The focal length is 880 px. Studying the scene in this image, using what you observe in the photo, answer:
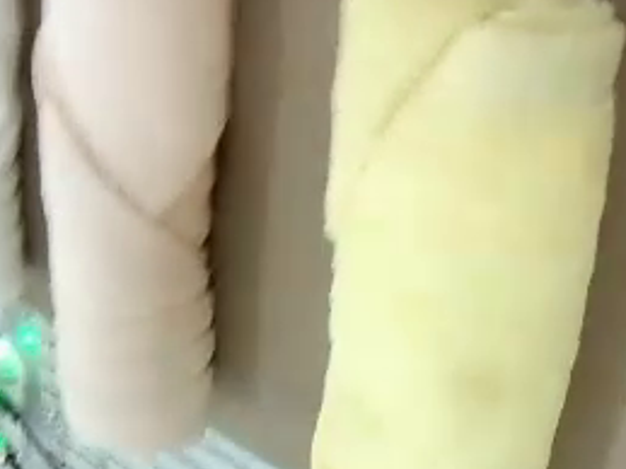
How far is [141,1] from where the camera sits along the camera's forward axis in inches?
12.30

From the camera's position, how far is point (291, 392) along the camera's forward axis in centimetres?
39.6

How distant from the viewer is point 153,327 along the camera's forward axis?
1.188 feet

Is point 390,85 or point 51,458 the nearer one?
point 390,85

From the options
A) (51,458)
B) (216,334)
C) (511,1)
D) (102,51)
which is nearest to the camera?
(511,1)

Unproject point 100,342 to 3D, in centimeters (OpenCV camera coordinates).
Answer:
(-9.1, 4.4, 36.4)

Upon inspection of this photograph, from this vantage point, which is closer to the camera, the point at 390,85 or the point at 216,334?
the point at 390,85

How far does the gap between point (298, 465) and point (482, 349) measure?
0.638 feet

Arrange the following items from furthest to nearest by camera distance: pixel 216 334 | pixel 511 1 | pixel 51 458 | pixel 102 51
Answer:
pixel 51 458, pixel 216 334, pixel 102 51, pixel 511 1

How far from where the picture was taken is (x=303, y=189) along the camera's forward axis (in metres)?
0.358

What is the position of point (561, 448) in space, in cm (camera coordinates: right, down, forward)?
(9.1, 7.7, 30.5)

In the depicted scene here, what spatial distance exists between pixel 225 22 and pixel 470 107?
0.159 m

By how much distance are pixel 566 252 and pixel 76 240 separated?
0.666 ft

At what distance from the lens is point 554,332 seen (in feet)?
0.791

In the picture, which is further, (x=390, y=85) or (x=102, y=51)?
(x=102, y=51)

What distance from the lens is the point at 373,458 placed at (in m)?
0.262

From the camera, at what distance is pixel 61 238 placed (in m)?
0.356

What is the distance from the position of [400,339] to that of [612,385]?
0.298 ft

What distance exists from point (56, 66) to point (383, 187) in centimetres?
16.4

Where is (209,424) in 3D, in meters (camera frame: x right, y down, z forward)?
(-0.055, 0.097, 0.445)

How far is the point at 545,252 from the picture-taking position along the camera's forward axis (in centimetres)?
22.8

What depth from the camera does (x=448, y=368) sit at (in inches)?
9.45

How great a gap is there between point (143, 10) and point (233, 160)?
9.0 centimetres
